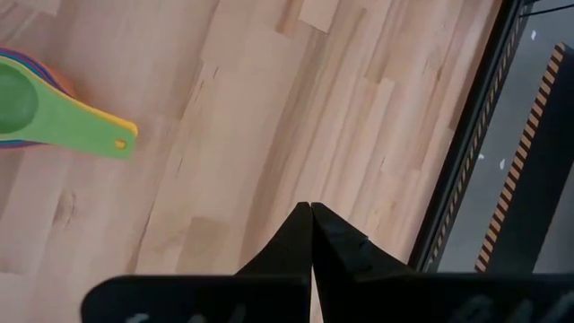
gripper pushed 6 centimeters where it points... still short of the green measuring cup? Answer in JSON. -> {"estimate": true}
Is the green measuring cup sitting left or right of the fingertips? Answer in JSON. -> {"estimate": "left"}
